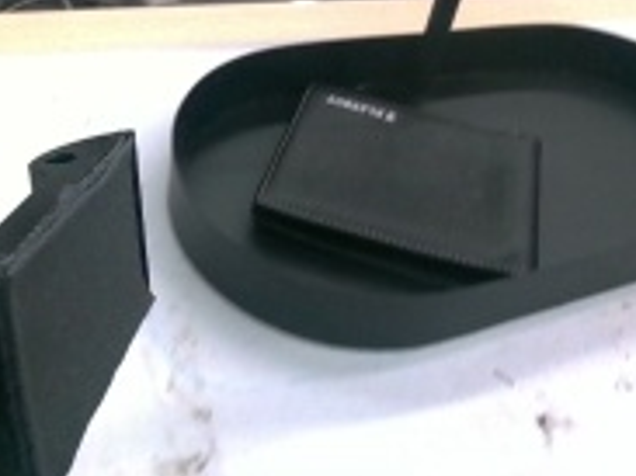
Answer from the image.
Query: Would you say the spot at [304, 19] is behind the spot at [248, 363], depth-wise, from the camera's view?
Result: Yes
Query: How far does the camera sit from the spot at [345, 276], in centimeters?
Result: It's 28.6 cm away.
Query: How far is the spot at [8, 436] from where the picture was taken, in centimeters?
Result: 7.5 cm, roughly.
